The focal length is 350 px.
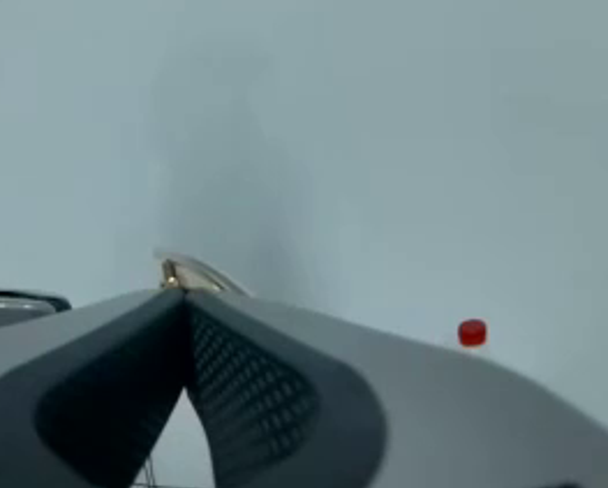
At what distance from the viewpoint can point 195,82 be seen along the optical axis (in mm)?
557

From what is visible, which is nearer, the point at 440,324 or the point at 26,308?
the point at 26,308

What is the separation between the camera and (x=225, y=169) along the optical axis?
0.575 metres

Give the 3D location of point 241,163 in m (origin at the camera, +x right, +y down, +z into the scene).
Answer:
(-0.101, -0.132, 0.571)

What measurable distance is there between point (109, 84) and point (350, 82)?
1.569 ft

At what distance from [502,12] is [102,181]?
2.666 ft

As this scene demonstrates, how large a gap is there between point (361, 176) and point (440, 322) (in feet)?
0.844

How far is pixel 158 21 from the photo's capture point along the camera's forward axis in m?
0.547

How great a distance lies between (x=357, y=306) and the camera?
1.925 feet

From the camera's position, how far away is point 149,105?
573 millimetres

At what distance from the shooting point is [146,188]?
1.959 ft

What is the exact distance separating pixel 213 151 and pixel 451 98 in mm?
405

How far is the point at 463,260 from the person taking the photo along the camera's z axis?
0.568 m

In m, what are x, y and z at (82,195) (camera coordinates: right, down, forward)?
(-0.445, -0.075, 0.616)

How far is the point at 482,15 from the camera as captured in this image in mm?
520

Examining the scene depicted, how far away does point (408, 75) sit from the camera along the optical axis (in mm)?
535

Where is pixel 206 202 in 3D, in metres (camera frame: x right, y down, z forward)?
(-0.163, -0.066, 0.586)

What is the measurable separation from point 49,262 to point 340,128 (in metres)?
0.656

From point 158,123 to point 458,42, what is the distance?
21.83 inches
